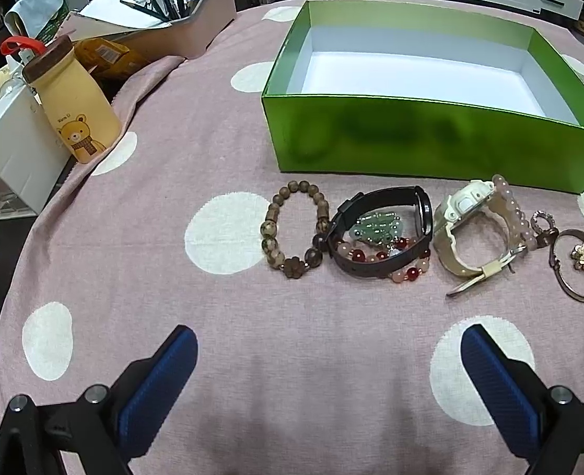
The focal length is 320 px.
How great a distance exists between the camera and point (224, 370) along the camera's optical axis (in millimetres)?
180

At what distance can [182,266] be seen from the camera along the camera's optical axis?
0.221 metres

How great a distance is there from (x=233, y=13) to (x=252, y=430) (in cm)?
58.2

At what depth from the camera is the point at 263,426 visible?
0.160 meters

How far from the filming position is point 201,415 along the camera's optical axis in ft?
0.548

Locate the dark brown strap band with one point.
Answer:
[379, 231]

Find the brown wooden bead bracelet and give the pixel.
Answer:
[294, 231]

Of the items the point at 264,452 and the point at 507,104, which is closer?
the point at 264,452

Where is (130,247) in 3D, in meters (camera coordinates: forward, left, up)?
(0.237, 0.132, -0.008)

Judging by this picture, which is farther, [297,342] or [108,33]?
[108,33]

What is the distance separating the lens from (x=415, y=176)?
0.231 metres

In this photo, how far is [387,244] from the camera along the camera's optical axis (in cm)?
19.6

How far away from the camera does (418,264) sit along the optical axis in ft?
0.630

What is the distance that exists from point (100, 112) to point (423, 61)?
1.219 ft

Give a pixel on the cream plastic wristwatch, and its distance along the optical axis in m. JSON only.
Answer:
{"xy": [466, 233], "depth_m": 0.201}

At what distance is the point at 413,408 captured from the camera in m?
0.152

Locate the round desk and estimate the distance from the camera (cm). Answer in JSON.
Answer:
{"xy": [130, 196], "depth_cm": 26.6}

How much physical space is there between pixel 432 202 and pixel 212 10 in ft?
1.393

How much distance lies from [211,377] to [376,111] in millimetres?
192

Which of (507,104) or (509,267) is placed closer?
(509,267)

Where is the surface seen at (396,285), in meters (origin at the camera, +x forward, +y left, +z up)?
(0.192, -0.065, -0.030)
